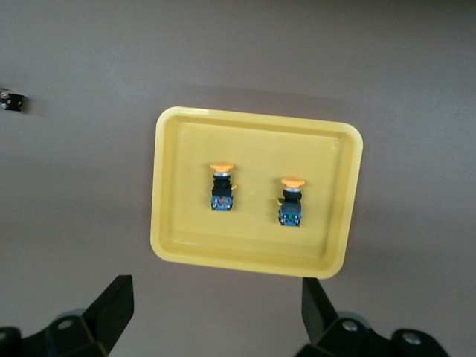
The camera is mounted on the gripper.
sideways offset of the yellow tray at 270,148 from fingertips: 6.6 centimetres to the right
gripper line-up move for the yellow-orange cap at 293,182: 10.0 centimetres to the right, then 2.0 centimetres up
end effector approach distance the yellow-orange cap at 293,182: 30.3 centimetres
